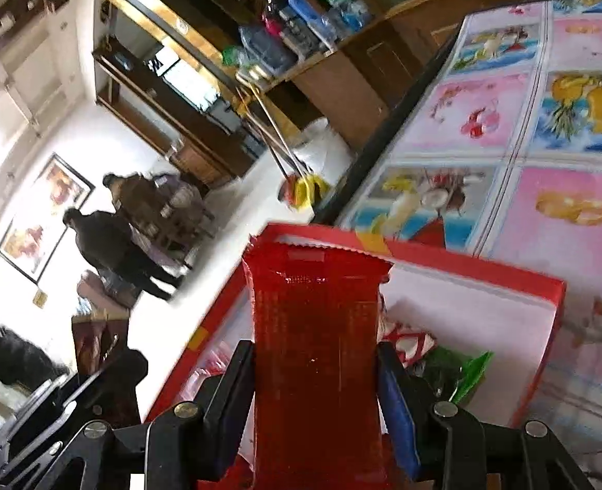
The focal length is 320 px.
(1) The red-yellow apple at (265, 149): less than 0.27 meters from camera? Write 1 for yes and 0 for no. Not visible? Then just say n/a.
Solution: n/a
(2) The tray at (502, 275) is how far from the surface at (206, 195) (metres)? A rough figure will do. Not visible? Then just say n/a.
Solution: 4.5 meters or so.
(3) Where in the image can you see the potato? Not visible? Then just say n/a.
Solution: n/a
